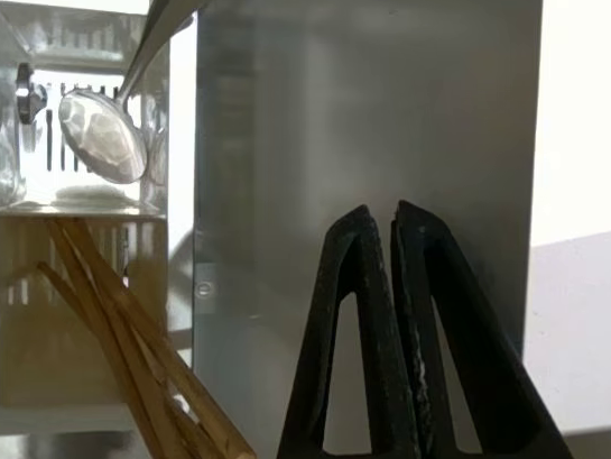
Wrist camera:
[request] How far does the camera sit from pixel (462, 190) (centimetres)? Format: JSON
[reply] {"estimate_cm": 12.5}
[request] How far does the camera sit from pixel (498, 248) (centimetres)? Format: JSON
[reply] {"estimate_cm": 11.6}
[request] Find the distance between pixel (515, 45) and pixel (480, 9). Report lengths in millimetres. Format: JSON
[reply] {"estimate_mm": 13}
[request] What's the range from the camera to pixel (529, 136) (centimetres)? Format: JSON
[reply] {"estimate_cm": 11.0}
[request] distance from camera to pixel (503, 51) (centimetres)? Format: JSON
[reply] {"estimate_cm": 11.6}
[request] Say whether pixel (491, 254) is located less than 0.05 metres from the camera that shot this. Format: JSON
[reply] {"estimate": false}
